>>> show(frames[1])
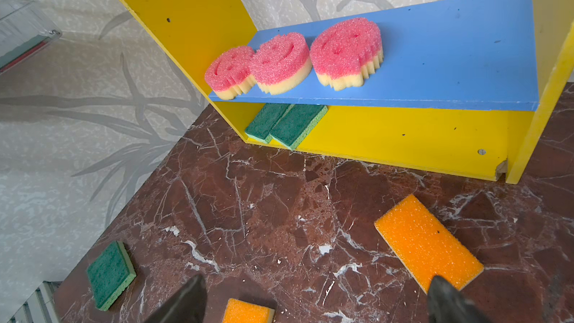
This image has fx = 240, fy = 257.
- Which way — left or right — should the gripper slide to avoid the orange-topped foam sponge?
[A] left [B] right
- A
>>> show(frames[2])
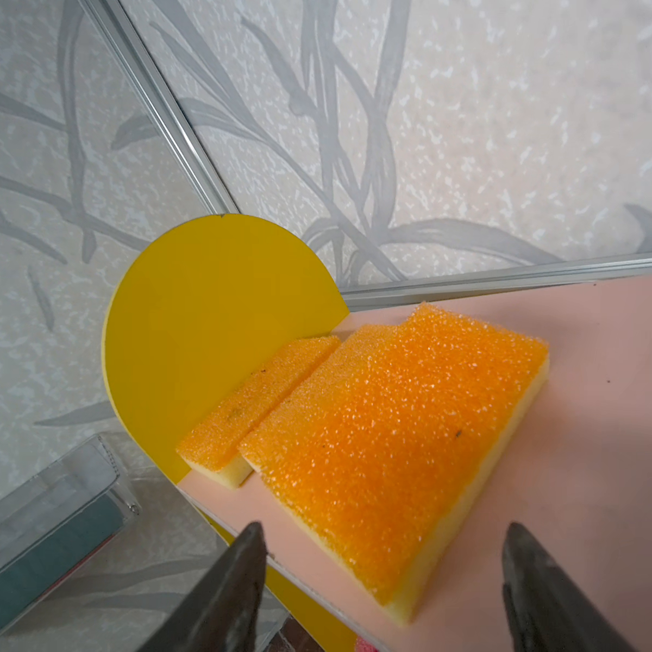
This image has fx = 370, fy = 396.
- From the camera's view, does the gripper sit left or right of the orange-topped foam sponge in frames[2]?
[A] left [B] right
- B
